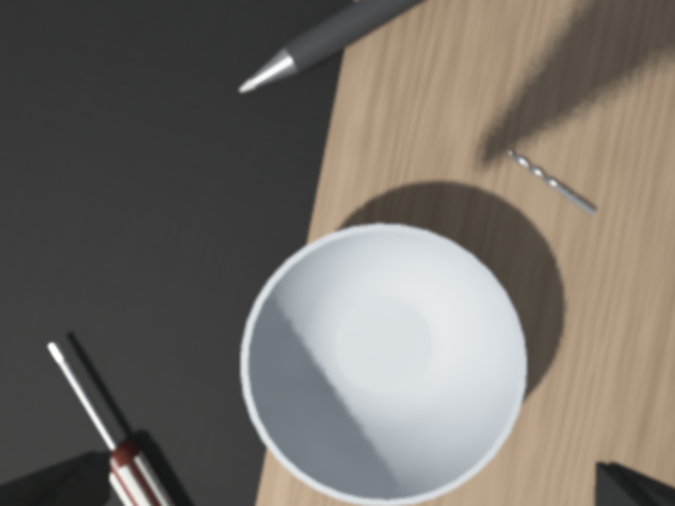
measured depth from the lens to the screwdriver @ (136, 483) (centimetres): 30
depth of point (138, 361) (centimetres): 32
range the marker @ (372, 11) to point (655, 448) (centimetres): 27
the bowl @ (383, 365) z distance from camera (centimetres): 30
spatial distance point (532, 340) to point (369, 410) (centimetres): 9
